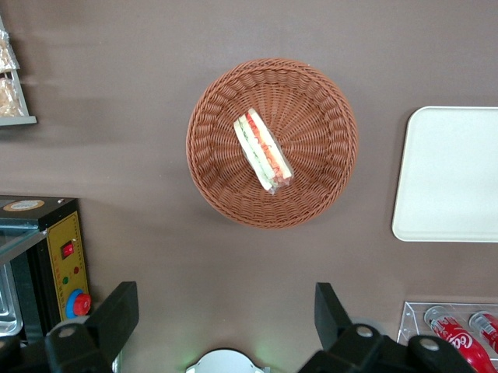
Q: Report fingertip-to-basket at 303,108 range. Roughly is fine.
A: Approx. 438 mm
